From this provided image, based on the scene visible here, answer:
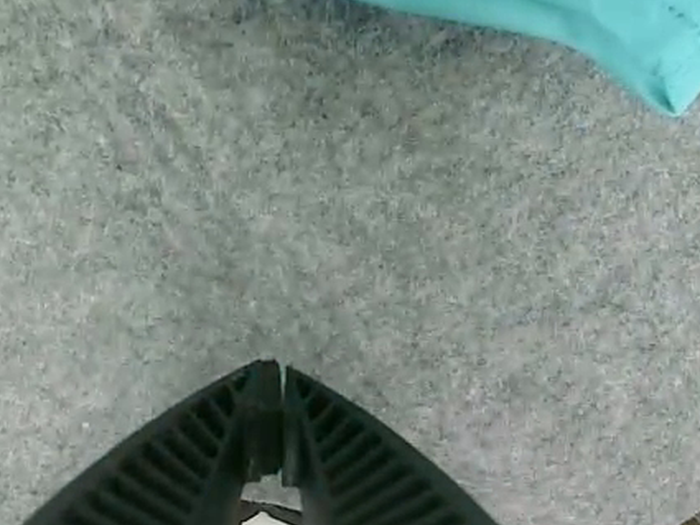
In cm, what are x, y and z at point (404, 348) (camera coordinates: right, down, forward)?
(1.7, 2.7, 23.8)

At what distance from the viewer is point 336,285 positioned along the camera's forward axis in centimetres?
23.2

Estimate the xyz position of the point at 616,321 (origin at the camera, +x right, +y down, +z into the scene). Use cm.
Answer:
(8.4, 1.9, 23.8)

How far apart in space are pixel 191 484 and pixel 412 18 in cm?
15.5

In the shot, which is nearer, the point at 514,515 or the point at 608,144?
the point at 608,144

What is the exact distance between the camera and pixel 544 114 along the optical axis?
0.22 meters

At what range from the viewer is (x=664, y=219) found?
231mm

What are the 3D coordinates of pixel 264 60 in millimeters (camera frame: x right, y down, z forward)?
(-25, -58, 213)

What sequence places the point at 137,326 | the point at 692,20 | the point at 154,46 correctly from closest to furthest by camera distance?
the point at 692,20 → the point at 154,46 → the point at 137,326

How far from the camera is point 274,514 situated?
250 millimetres

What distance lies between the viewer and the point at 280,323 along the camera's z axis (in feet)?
0.77

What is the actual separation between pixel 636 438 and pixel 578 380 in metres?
0.03

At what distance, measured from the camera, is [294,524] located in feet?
0.82

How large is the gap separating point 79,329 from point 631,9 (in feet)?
0.59

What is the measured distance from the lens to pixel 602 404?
0.801 feet

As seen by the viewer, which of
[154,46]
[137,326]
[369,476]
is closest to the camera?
[369,476]

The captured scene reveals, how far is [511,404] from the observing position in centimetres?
24.3

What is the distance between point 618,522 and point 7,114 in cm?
23.5

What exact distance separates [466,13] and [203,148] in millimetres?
95

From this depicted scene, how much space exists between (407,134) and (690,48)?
8.4cm

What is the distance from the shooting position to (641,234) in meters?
0.23

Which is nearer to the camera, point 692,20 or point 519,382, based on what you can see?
point 692,20

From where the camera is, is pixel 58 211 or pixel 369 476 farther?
pixel 58 211
